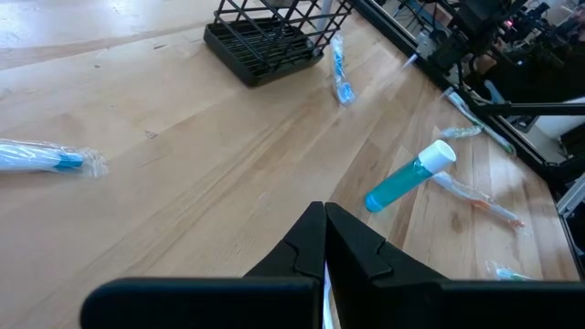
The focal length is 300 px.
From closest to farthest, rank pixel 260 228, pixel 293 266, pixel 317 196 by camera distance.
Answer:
pixel 293 266, pixel 260 228, pixel 317 196

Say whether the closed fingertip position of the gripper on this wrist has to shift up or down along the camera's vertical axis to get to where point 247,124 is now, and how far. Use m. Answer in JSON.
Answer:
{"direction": "up", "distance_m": 0.054}

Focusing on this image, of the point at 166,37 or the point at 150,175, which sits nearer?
the point at 150,175

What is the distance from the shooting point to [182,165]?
19.5 centimetres

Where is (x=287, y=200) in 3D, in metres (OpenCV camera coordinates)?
(-0.005, 0.025, 0.224)

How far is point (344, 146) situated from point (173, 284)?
10.66 inches

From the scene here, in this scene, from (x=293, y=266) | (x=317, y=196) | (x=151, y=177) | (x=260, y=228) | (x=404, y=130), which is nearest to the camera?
(x=293, y=266)

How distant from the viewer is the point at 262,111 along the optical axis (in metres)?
0.262

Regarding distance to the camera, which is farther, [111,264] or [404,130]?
[404,130]

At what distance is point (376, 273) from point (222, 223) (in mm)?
144

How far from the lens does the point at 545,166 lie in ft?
2.008

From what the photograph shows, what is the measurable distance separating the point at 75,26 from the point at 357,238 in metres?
0.249

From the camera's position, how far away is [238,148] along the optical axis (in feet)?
0.742

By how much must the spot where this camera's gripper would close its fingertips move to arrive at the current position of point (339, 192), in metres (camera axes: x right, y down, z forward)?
(0.029, 0.003, 0.148)

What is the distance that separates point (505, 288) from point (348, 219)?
0.054 m

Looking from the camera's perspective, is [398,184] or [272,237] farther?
[398,184]

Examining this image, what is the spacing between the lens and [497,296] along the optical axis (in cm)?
3.4

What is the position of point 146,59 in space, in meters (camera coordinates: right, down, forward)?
(-0.114, -0.082, 0.226)

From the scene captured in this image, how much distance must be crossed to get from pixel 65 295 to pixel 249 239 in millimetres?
95

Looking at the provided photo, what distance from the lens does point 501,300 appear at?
0.034 meters

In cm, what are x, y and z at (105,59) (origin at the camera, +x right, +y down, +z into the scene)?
(-13.4, -7.6, 20.8)

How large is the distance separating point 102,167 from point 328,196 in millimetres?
161

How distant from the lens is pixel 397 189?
0.257 meters

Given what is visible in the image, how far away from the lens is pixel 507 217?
39.1 centimetres

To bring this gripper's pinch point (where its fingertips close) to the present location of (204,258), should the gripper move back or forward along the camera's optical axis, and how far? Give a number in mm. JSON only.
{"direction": "forward", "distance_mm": 61}

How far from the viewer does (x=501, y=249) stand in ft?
1.142

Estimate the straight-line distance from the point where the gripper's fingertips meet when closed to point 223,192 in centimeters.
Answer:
10.7
